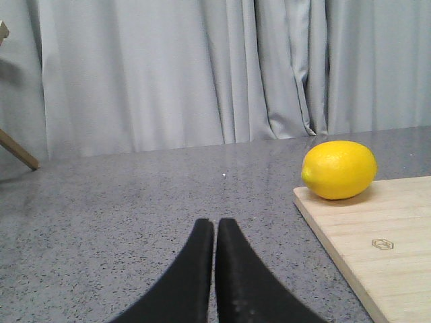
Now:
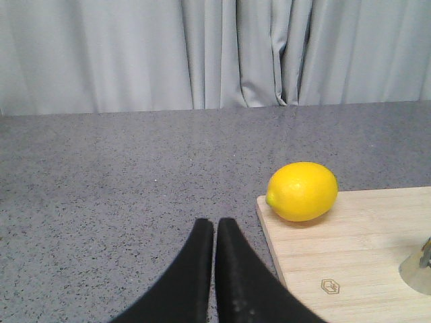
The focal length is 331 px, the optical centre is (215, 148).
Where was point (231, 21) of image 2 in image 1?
[254, 58]
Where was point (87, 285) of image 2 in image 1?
[123, 262]
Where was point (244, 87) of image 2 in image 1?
[272, 120]
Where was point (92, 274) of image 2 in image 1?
[128, 254]
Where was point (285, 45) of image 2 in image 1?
[307, 75]
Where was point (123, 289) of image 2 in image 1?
[159, 263]
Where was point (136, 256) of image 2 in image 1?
[172, 240]
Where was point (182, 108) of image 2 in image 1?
[214, 143]
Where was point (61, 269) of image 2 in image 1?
[98, 252]
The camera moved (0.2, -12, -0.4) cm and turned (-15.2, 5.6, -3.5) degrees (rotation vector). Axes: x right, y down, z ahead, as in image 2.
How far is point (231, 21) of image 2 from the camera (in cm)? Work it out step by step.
Match in image 1: (254, 58)
Lens distortion: small
With the camera's turn undone = (254, 58) rotated by (15.2, -5.6, 3.5) degrees = (233, -43)
Shift in y = -43 - 21 = -64 px
Pixels from centre = -43 - 148 = -191 px
Depth = (focal length * move down - pixels from centre * move ahead) / shift = (331 * (-12) - (-191) * (-0.4)) / (-64) = (-3972 - 76.4) / (-64) = -4048.4 / (-64) = 63.3 cm
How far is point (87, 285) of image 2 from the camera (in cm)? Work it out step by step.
Match in image 1: (123, 262)
Lens distortion: small
With the camera's turn undone = (123, 262) rotated by (15.2, -5.6, 3.5) degrees = (89, 166)
Shift in y = 166 - 285 = -119 px
Pixels from centre = 166 - 148 = 18 px
Depth = (focal length * move down - pixels from centre * move ahead) / shift = (331 * (-12) - 18 * (-0.4)) / (-119) = (-3972 - (-7.2)) / (-119) = -3964.8 / (-119) = 33.3 cm
